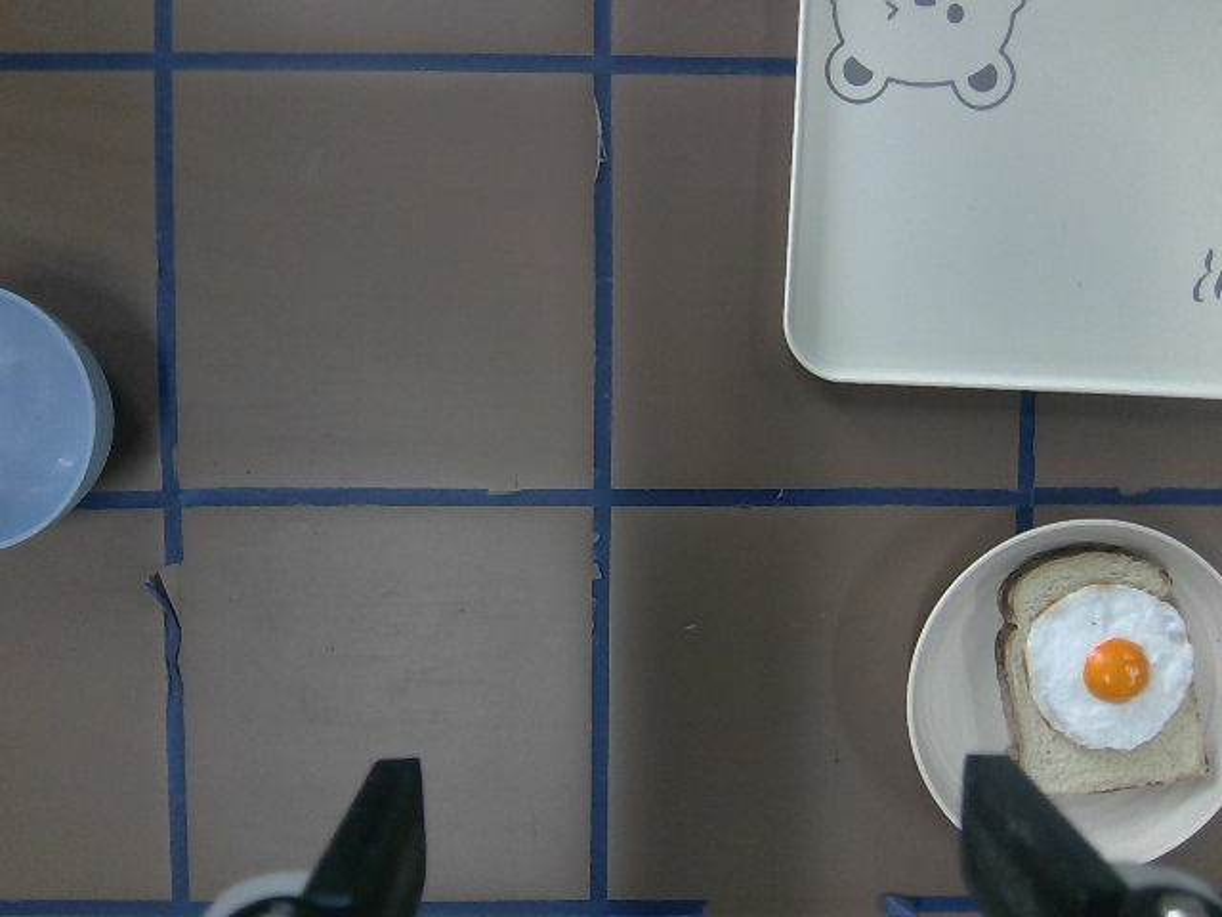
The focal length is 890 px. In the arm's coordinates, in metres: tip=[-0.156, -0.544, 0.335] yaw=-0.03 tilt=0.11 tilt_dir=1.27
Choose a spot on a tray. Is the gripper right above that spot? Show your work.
Tray: pixel (1007, 186)
Spot straight below the gripper: (627, 557)
Gap right in the image ≈ 0.213 m
Gap up in the image ≈ 0.203 m
Image right, in the arm's axes = (cos(yaw), sin(yaw)) = (cos(-0.03), sin(-0.03)) = (1.000, -0.030)
Image up, in the arm's axes = (-sin(yaw), cos(yaw)) = (0.030, 1.000)
Move = gap right × image right + gap up × image up = 0.213 × (1.000, -0.030) + 0.203 × (0.030, 1.000) = (0.219, 0.197) m
Target = tip + move = (-0.156, -0.544) + (0.219, 0.197) = (0.063, -0.347) m
Length of the move = √(0.219² + 0.197²) = 0.295 m
Lined up (within 0.02 m)? 0.295 ≥ 0.02, so no
